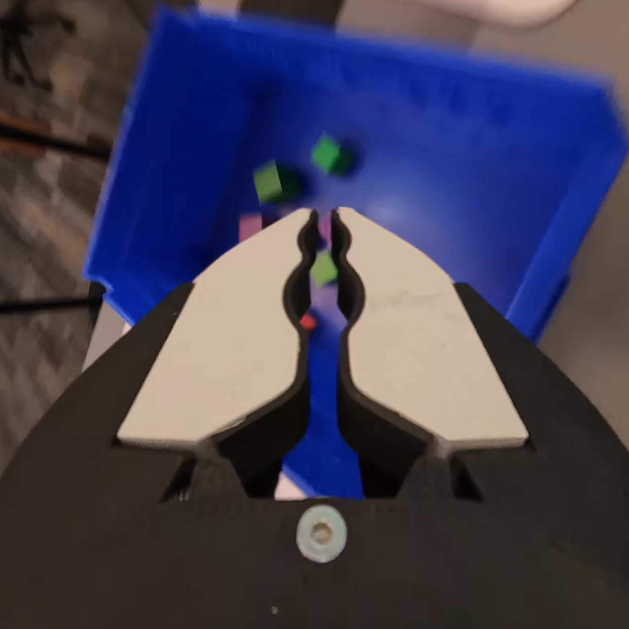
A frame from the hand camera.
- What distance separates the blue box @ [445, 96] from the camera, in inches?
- 7.6 in
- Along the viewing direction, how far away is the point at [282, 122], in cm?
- 32.5 cm
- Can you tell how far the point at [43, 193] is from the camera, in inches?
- 89.2 in
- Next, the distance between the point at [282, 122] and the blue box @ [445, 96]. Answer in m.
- 0.170 m
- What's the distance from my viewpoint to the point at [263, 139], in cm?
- 33.8 cm
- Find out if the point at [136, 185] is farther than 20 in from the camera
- no
